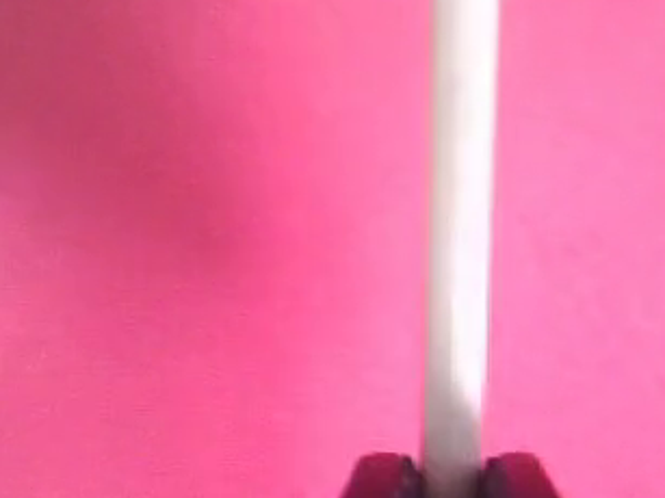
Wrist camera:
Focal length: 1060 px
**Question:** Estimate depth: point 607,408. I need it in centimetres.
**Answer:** About 15.4cm.

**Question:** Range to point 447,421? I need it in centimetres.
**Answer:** About 10.5cm.

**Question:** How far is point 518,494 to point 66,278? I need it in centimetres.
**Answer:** About 8.6cm.

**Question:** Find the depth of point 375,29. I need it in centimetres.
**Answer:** About 14.6cm.

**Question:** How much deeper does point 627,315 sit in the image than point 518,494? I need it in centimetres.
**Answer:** About 4.7cm.

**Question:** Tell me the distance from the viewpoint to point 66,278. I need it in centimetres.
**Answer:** About 16.4cm.

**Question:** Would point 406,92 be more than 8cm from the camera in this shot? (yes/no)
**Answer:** Yes.

